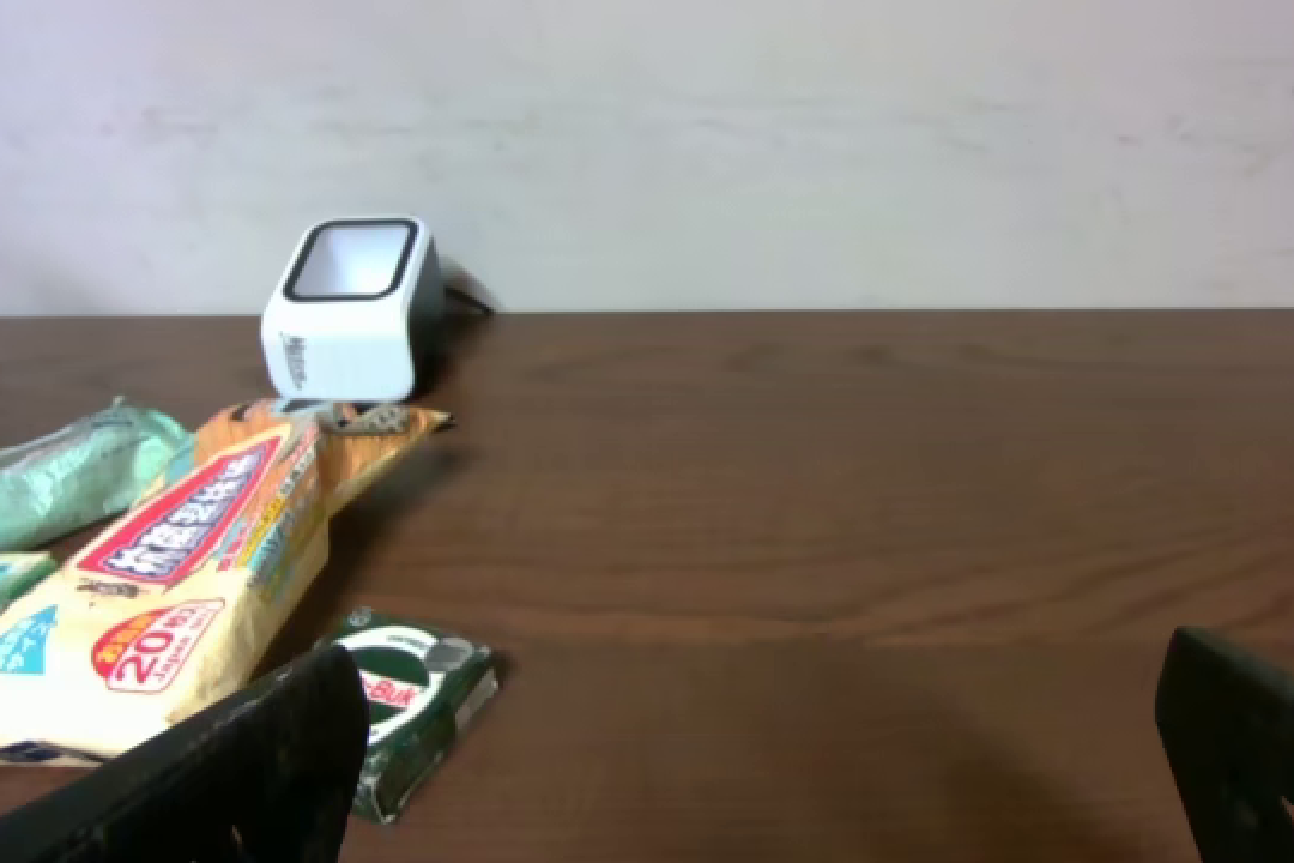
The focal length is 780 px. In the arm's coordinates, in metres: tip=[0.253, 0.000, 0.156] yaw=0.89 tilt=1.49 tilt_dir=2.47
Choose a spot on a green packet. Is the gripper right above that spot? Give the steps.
Green packet: pixel (427, 672)
Going straight down, the gripper lands: below the picture
Offset right in the picture ~ -0.118 m
Offset up in the picture ~ 0.131 m
Picture right, in the arm's axes = (cos(yaw), sin(yaw)) = (cos(0.89), sin(0.89)) = (0.629, 0.777)
Picture up, in the arm's axes = (-sin(yaw), cos(yaw)) = (-0.777, 0.629)
Move = offset right * picture right + offset up * picture up = -0.118 * (0.629, 0.777) + 0.131 * (-0.777, 0.629) = (-0.176, -0.009) m
Target = tip + move = (0.253, 0.000) + (-0.176, -0.009) = (0.077, -0.009) m
Length of the move = sqrt((-0.176)**2 + (-0.009)**2) = 0.176 m
Lined up (within 0.02 m)? 0.176 >= 0.02, so no
